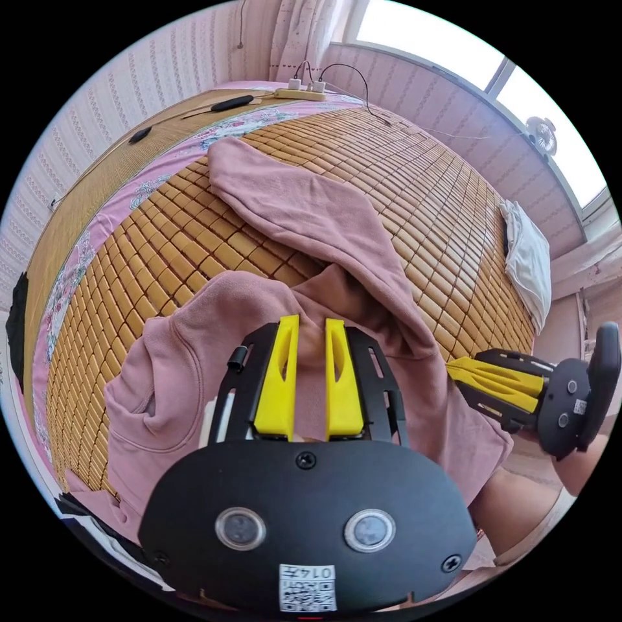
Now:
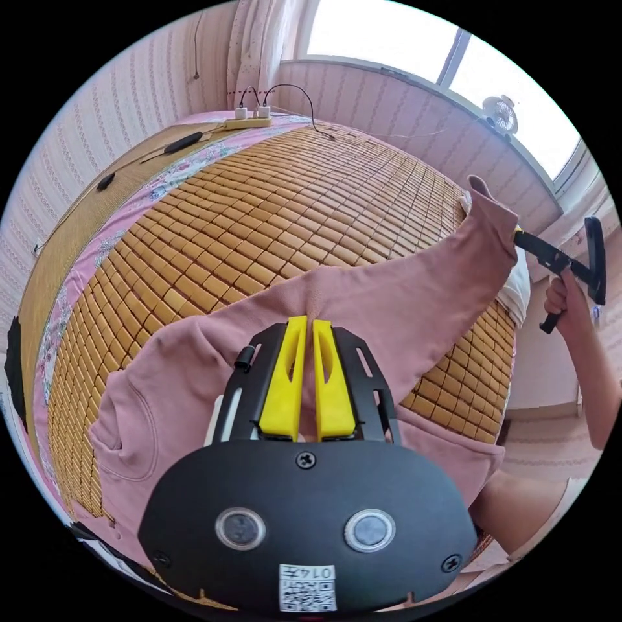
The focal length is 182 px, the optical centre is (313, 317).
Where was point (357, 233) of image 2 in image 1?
[422, 216]
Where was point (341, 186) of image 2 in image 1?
[404, 170]
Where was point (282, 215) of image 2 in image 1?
[355, 184]
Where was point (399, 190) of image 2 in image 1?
[451, 185]
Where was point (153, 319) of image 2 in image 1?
[212, 262]
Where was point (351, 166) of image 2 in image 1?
[409, 153]
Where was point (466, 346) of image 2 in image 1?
[500, 337]
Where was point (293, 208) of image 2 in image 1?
[364, 180]
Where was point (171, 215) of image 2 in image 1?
hidden
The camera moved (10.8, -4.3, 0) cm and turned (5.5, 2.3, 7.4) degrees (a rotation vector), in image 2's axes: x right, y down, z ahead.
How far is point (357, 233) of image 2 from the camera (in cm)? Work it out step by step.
Match in image 1: (422, 216)
Lens distortion: too large to triangulate
Depth ≈ 35.6 cm
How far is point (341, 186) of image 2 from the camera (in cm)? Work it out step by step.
Match in image 1: (404, 170)
Lens distortion: too large to triangulate
Depth ≈ 40.9 cm
